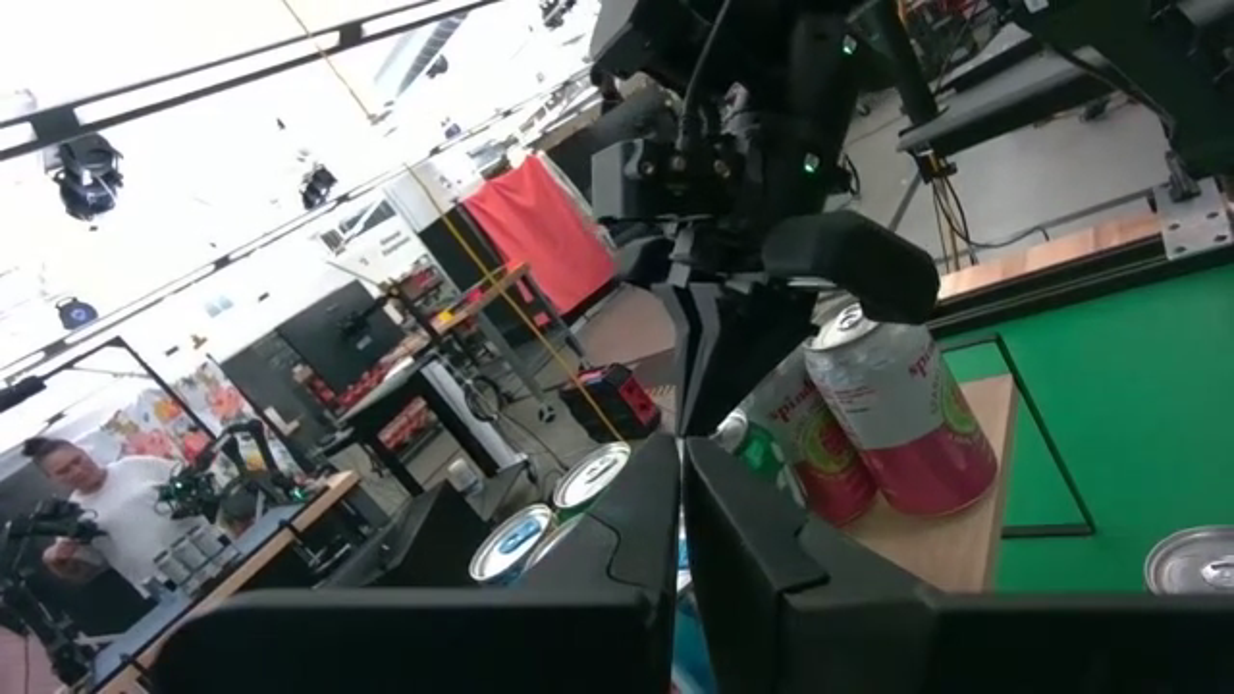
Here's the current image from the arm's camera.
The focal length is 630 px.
1. If the silver can at 1188,565 stays put, which way does the green can at 581,482 go to reach it, right or left?
right
2. If the robot picked up the green can at 581,482, would it need to carry it left or right to reach the pale can at 876,365?
right
3. Would you say the pale can at 876,365 is narrower than 110mm? Write 1 for yes and 0 for no.
1
